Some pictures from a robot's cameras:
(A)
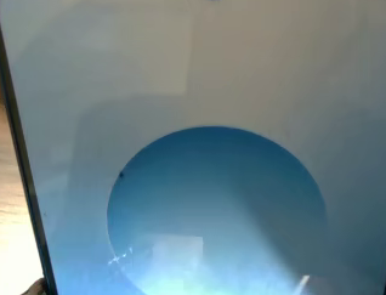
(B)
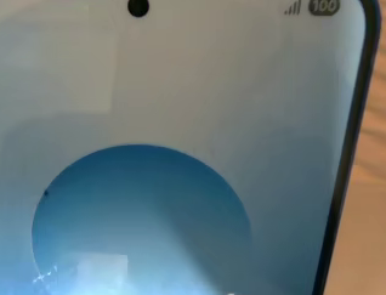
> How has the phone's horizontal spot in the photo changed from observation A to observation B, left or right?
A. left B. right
A
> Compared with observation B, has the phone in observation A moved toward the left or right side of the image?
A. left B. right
B
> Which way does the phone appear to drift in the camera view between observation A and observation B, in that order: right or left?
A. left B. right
A
